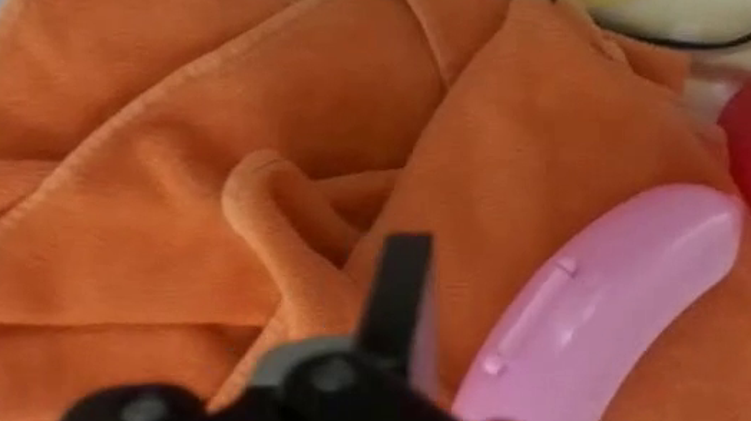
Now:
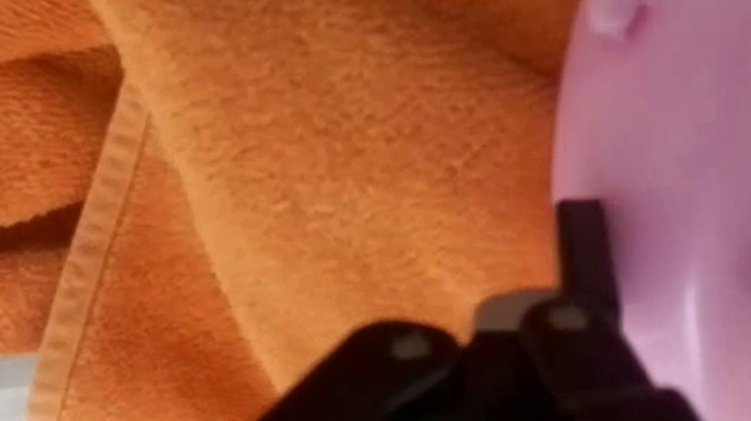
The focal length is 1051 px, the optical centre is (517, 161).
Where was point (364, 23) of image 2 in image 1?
hidden
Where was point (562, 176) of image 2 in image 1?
out of view
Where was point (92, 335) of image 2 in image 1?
out of view
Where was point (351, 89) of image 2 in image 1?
hidden
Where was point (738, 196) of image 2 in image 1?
out of view
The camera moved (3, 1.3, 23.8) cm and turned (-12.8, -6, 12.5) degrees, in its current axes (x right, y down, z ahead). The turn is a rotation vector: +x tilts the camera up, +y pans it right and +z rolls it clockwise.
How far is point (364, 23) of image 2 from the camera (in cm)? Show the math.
Same point in image 1: hidden, so can't triangulate
Estimated depth ≈ 17.0 cm
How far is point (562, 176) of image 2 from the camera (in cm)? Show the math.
Same point in image 1: out of view, so can't triangulate
Estimated depth ≈ 16.9 cm
